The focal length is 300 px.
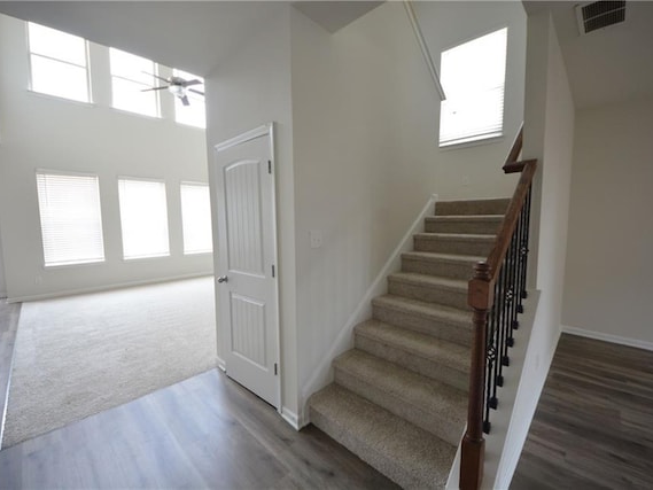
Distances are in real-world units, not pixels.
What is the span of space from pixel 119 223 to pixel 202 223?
1843mm

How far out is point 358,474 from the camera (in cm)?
171

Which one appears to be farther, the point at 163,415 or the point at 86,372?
the point at 86,372

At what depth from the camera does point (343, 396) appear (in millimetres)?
2178

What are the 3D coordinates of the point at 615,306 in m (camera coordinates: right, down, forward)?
(3.44, 0.74, 3.49)

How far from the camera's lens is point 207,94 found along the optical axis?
2.75 metres

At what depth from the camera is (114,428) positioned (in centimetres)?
212

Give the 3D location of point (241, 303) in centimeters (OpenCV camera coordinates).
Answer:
(-73, 50, 255)

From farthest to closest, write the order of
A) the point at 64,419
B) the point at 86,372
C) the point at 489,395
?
the point at 86,372 > the point at 64,419 > the point at 489,395

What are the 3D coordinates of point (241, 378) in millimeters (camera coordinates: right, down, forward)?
(-751, 1182, 2634)

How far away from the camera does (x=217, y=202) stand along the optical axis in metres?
2.75

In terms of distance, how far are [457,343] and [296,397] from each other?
47.8 inches

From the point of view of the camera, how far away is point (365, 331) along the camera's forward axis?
244cm

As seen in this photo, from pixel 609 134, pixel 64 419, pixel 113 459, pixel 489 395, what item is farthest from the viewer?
pixel 609 134

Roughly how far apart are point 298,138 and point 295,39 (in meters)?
0.63

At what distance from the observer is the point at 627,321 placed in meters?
3.43

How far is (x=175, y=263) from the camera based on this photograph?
7249 millimetres

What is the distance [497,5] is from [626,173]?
2.72 m

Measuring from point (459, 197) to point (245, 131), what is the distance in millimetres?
3446

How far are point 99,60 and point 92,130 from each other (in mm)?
1433

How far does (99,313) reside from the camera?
15.3ft

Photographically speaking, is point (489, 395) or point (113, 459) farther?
point (113, 459)

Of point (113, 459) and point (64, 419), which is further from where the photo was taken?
point (64, 419)
